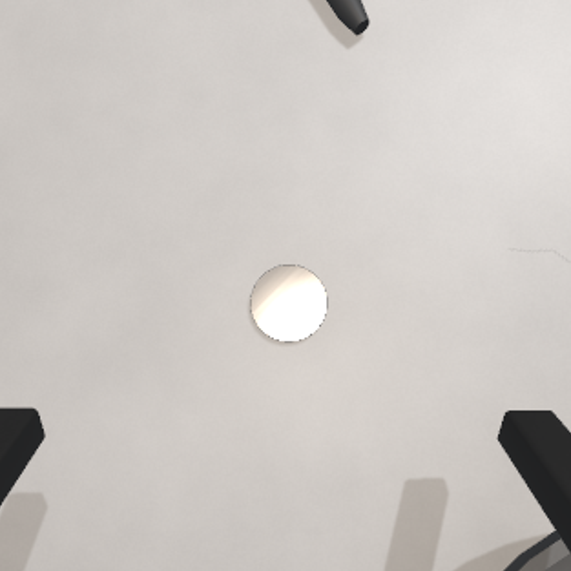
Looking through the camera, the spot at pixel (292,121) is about 14 centimeters away.
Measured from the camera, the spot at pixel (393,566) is 12 centimeters away.
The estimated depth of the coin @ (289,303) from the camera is 13 centimeters.
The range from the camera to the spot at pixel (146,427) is 13 centimeters.
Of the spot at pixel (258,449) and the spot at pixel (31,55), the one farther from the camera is the spot at pixel (31,55).
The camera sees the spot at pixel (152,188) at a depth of 14 centimeters.
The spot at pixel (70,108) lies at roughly 14 centimeters from the camera.
